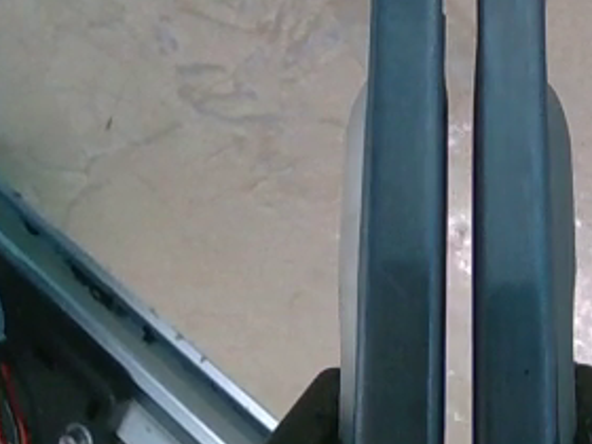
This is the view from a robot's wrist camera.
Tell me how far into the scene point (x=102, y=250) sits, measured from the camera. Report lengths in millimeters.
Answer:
Around 382 millimeters.
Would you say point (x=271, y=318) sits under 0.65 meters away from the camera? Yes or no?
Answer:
yes
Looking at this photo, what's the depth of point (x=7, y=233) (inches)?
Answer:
16.4 inches from the camera.
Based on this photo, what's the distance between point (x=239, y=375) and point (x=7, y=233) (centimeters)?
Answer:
Approximately 14.2 centimeters.
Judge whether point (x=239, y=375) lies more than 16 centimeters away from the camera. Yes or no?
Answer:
yes
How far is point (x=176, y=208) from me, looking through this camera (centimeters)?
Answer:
I'd estimate 35.2 centimeters.
